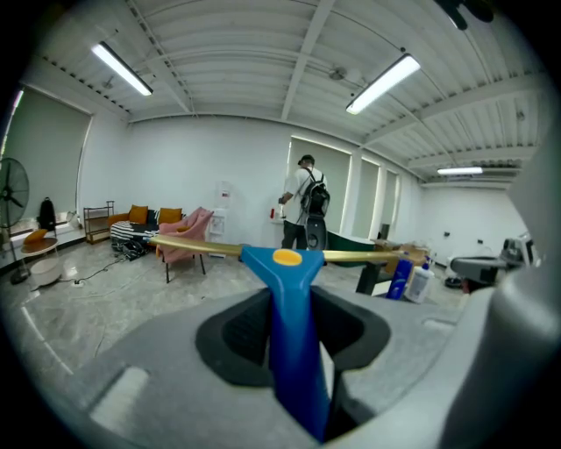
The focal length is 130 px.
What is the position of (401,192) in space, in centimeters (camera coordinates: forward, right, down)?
(309.5, 337.2, -88.7)

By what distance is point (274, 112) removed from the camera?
2048 millimetres

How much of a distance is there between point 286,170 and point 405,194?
142.94 inches

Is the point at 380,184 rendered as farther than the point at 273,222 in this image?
Yes

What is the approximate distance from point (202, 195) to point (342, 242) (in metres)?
2.73

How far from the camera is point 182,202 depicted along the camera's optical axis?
215.0 cm

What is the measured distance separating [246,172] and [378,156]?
326.4cm

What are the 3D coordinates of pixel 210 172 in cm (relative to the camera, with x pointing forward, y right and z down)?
(219.0, -140.5, -94.4)

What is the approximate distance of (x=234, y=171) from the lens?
228.4 cm

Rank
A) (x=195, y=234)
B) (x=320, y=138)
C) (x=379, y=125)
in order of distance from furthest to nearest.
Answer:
1. (x=320, y=138)
2. (x=379, y=125)
3. (x=195, y=234)

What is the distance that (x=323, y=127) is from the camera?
2243 millimetres

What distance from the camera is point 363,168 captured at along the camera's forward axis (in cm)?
291.9

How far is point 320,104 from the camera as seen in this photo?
1742mm

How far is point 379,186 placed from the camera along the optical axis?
10.009 ft

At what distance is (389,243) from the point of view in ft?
8.41

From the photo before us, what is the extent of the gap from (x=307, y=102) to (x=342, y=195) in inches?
80.59

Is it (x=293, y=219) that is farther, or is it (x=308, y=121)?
(x=308, y=121)

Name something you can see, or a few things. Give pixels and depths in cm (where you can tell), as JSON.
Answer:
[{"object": "blue handle", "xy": [293, 342]}, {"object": "bar", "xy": [351, 255]}, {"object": "person", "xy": [301, 187], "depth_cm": 156.8}]
